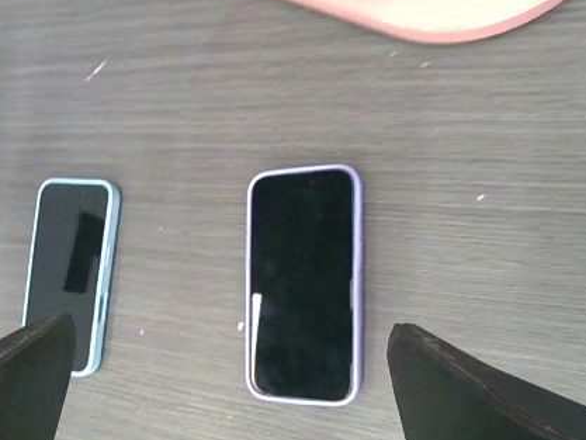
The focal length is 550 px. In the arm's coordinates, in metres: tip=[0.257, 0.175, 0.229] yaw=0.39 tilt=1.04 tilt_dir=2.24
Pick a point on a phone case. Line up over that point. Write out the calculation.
Phone case: pixel (318, 167)
Spot straight below the gripper: (377, 331)
Offset right in the picture: about -0.033 m
Offset up in the picture: about 0.103 m
Picture right, in the arm's axes = (cos(yaw), sin(yaw)) = (cos(0.39), sin(0.39)) = (0.925, 0.380)
Picture up, in the arm's axes = (-sin(yaw), cos(yaw)) = (-0.380, 0.925)
Move = offset right * picture right + offset up * picture up = -0.033 * (0.925, 0.380) + 0.103 * (-0.380, 0.925) = (-0.070, 0.083) m
New position = tip + move = (0.257, 0.175) + (-0.070, 0.083) = (0.187, 0.258) m
Distance to move = sqrt((-0.070)^2 + 0.083^2) = 0.109 m
Lined up before moving (within 0.02 m)? 0.109 >= 0.02, so no
